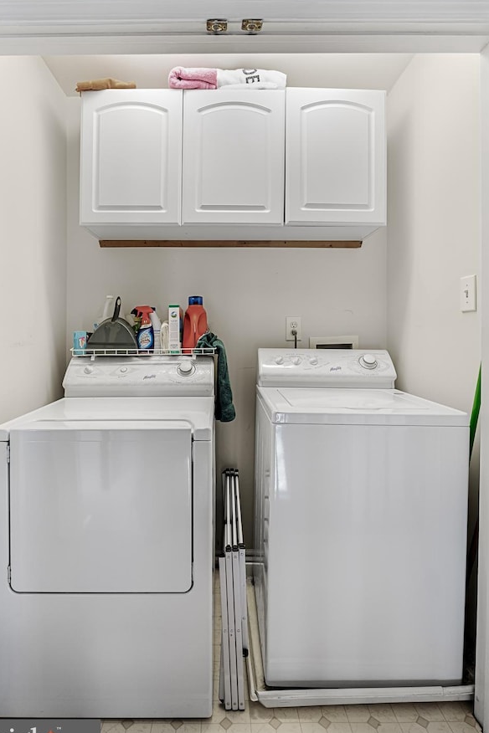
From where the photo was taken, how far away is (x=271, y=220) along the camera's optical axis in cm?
217

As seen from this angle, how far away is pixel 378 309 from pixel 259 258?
70cm

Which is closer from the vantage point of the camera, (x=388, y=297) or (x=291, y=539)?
(x=291, y=539)

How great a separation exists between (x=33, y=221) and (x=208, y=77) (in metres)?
1.01

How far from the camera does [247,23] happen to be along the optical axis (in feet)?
4.24

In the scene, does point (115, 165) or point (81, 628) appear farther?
point (115, 165)

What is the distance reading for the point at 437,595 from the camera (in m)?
1.53

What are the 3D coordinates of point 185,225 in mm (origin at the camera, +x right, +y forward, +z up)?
(-267, 2170, 637)

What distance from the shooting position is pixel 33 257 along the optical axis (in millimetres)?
2072

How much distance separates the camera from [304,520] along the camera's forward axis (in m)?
1.52

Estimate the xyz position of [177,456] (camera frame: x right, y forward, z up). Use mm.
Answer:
(-197, 1428, -265)

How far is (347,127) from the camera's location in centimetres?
217

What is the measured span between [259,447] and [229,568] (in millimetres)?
683

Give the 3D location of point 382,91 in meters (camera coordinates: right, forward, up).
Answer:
(0.62, 2.17, 1.24)

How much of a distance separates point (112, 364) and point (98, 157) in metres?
0.93

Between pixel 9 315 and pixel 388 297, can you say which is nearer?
pixel 9 315

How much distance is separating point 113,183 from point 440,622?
2100 mm

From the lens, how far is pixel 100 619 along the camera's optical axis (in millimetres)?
1427

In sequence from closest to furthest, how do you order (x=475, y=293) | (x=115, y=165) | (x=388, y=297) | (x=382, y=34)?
(x=382, y=34), (x=475, y=293), (x=115, y=165), (x=388, y=297)

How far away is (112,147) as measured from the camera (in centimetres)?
214

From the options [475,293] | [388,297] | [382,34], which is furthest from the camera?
[388,297]

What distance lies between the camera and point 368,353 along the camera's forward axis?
95.2 inches

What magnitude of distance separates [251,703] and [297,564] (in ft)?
1.57
